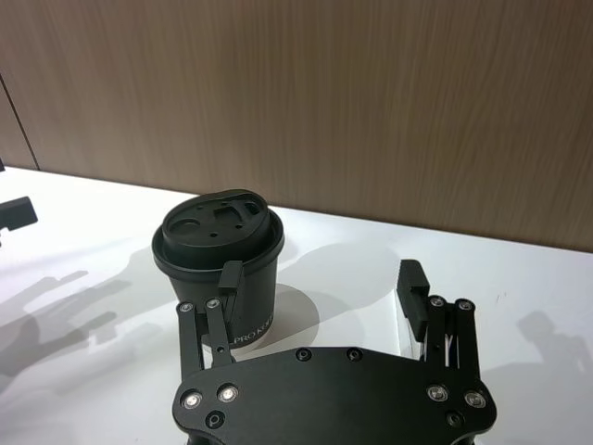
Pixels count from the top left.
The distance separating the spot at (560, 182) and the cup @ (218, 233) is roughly 331 mm.
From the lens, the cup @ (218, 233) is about 231 mm away.
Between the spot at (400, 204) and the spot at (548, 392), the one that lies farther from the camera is the spot at (400, 204).
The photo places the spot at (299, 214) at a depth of 457 mm.
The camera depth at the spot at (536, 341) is 283 mm.
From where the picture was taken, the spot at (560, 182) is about 350 mm away.
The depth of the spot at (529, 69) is 316 mm.
